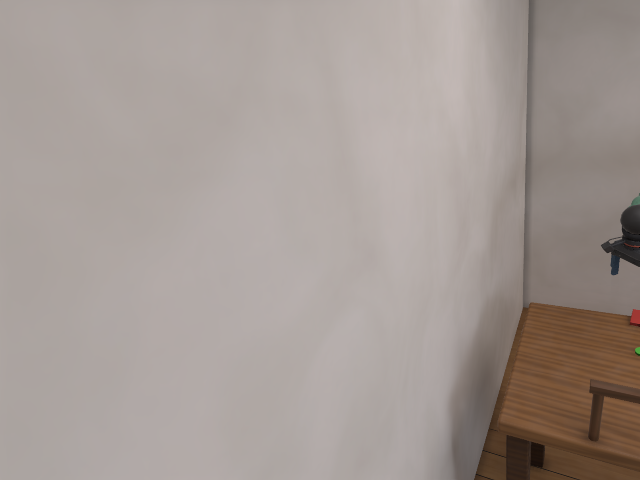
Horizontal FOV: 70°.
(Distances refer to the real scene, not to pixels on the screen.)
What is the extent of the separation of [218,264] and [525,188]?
2.46m

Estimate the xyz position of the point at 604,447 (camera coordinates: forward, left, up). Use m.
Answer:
(1.154, -0.714, -0.521)

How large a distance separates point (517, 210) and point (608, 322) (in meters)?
0.96

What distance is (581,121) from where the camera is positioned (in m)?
2.31

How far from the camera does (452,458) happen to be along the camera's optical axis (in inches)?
62.94

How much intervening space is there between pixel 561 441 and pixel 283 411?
0.92 metres

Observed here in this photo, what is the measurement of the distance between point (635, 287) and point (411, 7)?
7.745ft

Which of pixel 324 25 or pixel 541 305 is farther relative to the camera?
pixel 541 305

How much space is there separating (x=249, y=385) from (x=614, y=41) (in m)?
2.35

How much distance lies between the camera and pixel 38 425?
362 mm

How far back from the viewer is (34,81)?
33.9 cm

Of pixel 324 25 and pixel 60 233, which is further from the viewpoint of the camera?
pixel 324 25

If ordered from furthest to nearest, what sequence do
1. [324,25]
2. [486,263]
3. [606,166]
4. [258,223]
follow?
[606,166], [486,263], [324,25], [258,223]

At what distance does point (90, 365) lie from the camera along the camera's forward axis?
1.300 ft

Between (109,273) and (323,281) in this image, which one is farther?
(323,281)

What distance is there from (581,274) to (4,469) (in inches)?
114.58

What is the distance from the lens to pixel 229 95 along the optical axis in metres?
0.51

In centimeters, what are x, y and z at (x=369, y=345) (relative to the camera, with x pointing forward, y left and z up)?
(90.4, -9.7, -20.7)

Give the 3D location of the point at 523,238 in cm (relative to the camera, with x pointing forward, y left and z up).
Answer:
(269.7, -119.4, 0.9)

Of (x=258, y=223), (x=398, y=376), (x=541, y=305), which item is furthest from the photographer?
(x=541, y=305)

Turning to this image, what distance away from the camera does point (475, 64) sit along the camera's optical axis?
1.42m

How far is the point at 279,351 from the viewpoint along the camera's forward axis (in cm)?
64.0

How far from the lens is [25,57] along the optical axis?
0.33m
